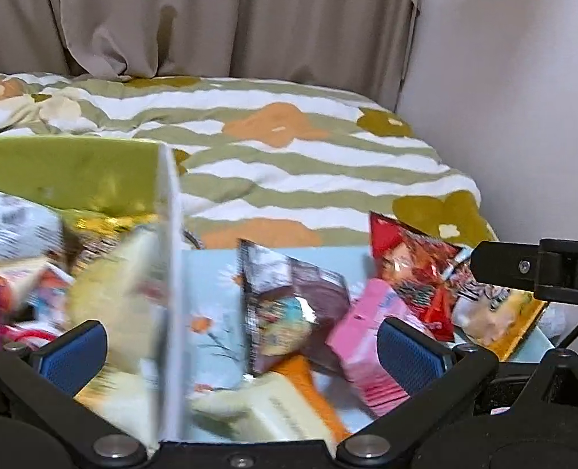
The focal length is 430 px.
Does the point at 70,84 appear deeper in the image than the point at 326,281? Return a boolean.
Answer: true
Can you see whether the point at 497,217 or the point at 100,305 is farther from the camera? Use a full sentence.
Answer: Looking at the point at 497,217 and the point at 100,305, the one further back is the point at 497,217.
Depth reading at the point at 97,107? Use a full sentence.
Answer: Along the camera's viewing axis, the point at 97,107 is 104.2 cm out.
Say which is more distant from the camera: the point at 557,102 or the point at 220,392. Use a full sentence.
Answer: Of the point at 557,102 and the point at 220,392, the one sitting further away is the point at 557,102.
Estimate how far the point at 70,84 lies from the point at 497,217 in the physical scene. Use a full sentence.
Answer: The real-world distance between the point at 497,217 and the point at 70,84 is approximately 129.9 cm.
Please estimate how far the point at 220,392 lies from the point at 100,305. Use a full sentence.
Answer: The Euclidean distance from the point at 220,392 to the point at 100,305 measures 13.8 cm.
